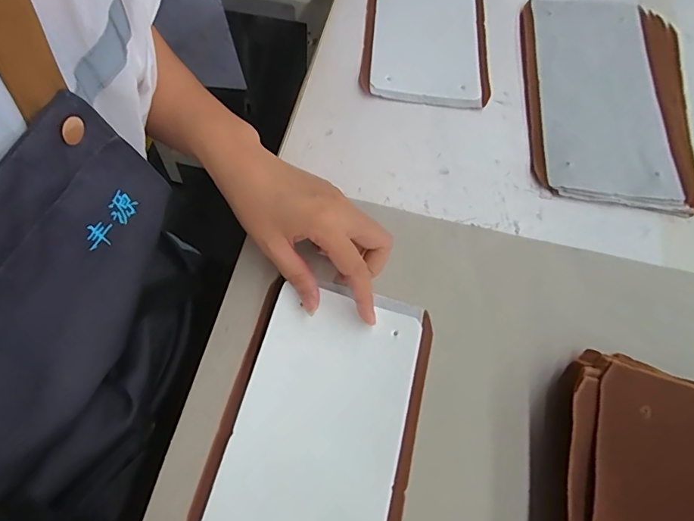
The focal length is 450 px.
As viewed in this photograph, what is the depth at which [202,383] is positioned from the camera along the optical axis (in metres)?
0.32

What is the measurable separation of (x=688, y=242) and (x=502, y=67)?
0.755 feet

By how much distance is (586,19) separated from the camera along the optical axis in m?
0.50

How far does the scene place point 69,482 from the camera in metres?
0.32

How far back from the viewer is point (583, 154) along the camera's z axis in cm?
42.4

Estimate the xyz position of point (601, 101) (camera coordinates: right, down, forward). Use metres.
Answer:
(0.239, -0.152, 0.455)

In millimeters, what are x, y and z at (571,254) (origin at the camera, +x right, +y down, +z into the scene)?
(181, -6, 394)

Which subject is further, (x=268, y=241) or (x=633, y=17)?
(x=633, y=17)

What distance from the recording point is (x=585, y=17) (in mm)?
504

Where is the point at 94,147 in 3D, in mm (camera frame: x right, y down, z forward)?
(-141, -63, 235)

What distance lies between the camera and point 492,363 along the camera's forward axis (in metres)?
0.36

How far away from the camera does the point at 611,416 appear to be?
31.0cm

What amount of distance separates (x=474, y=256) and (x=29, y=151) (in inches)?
12.68

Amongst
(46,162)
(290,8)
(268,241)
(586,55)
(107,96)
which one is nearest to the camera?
(46,162)

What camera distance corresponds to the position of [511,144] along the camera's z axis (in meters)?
0.44

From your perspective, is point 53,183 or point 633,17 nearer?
point 53,183

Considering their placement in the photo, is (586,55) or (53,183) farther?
(586,55)

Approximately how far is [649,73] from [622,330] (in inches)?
10.98

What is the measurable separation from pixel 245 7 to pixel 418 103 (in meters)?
0.41

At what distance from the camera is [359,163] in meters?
0.41

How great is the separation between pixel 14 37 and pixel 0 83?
0.02 meters

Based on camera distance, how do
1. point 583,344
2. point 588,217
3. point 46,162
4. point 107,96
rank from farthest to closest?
point 588,217, point 583,344, point 107,96, point 46,162
